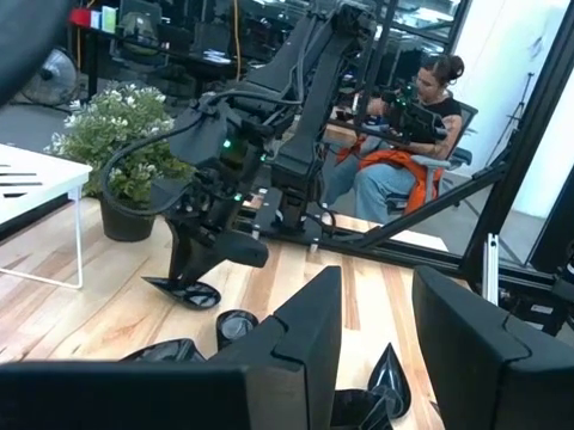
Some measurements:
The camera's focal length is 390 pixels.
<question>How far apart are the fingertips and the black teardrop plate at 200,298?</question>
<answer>about 443 mm</answer>
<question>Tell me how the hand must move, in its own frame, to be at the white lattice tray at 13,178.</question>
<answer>320 mm left, 31 mm down, 251 mm forward</answer>
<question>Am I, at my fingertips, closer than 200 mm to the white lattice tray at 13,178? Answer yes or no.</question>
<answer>no</answer>
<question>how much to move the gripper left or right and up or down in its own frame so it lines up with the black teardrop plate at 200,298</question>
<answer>197 mm left, 210 mm down</answer>
